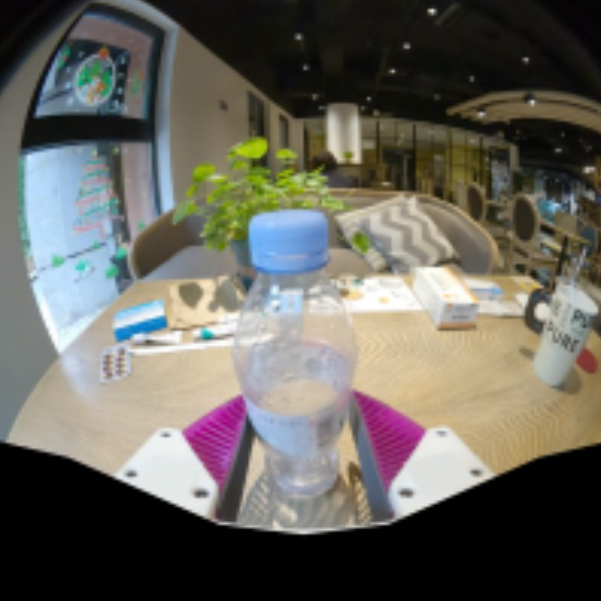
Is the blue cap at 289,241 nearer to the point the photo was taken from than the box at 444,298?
yes
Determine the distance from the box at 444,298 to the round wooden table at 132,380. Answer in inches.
About 19 in apart.
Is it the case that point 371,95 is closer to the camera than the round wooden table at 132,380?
no
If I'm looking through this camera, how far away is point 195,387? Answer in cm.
The depth is 30 cm.
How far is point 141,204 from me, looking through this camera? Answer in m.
1.43 m, roughly.
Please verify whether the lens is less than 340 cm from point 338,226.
yes
